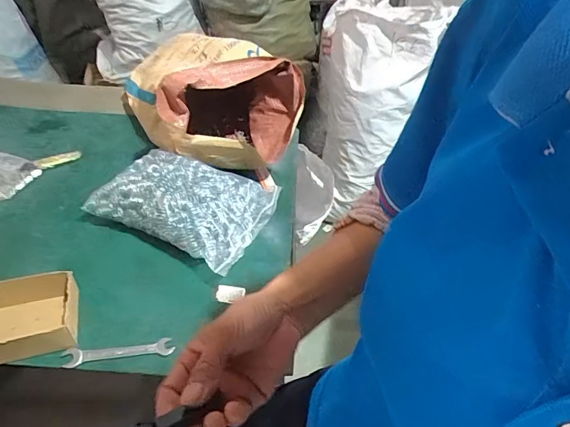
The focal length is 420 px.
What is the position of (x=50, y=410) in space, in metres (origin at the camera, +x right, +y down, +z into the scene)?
(-0.271, 0.228, 0.488)

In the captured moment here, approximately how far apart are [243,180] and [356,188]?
107.7 cm

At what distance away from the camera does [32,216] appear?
664mm

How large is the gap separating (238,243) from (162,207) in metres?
0.129

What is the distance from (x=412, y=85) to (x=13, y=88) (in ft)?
3.639

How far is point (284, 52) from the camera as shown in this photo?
1931mm

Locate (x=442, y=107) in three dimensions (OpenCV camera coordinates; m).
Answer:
(0.098, -0.066, 0.263)

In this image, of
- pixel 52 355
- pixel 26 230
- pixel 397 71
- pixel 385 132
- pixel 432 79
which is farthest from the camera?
pixel 385 132

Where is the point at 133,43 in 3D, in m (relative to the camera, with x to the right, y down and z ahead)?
(-0.476, -0.532, 1.322)

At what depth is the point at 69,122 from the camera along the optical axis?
817mm

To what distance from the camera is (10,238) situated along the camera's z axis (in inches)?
24.92

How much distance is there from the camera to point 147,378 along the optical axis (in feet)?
1.730

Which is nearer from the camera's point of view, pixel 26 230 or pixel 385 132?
pixel 26 230

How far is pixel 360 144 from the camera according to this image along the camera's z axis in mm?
1646

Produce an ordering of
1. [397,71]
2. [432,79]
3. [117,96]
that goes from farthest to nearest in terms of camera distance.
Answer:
1. [397,71]
2. [117,96]
3. [432,79]

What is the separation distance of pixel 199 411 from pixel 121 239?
44.8cm

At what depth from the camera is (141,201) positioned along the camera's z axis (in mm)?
636

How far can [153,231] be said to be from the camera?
65.2 cm

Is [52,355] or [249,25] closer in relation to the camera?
[52,355]

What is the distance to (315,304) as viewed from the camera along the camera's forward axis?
363mm

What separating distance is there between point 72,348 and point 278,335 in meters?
0.334

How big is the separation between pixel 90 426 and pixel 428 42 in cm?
125.6

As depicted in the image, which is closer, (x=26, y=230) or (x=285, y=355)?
(x=285, y=355)
